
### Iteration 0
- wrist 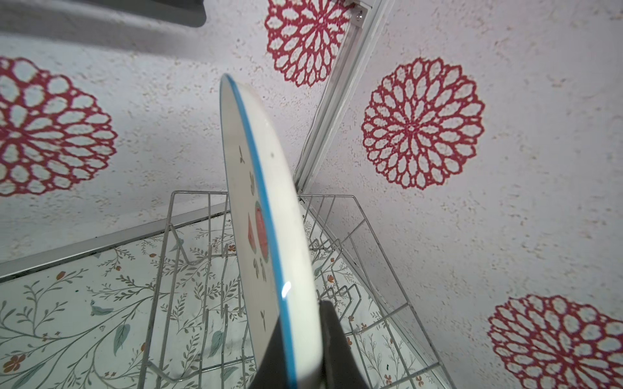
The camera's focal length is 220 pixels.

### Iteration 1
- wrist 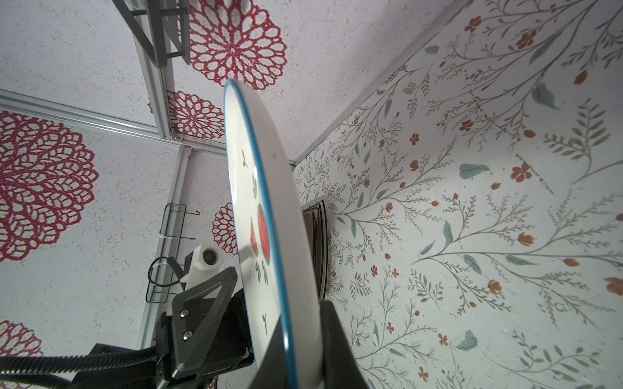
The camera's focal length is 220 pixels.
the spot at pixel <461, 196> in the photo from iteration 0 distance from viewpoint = 0.355 m
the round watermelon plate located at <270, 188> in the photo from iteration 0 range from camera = 0.063 m
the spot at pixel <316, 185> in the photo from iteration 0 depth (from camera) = 0.611 m
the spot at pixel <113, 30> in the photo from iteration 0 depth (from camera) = 0.232 m
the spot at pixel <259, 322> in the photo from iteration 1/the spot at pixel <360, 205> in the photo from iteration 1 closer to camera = the spot at pixel <259, 322> in the photo from iteration 1
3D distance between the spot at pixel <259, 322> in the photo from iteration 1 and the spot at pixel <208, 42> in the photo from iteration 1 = 0.456 m
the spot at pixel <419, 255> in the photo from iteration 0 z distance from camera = 0.429 m
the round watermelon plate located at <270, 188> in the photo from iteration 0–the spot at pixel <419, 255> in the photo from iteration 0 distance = 0.448 m
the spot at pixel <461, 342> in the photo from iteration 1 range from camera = 0.239 m
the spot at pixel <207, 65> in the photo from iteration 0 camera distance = 0.308 m
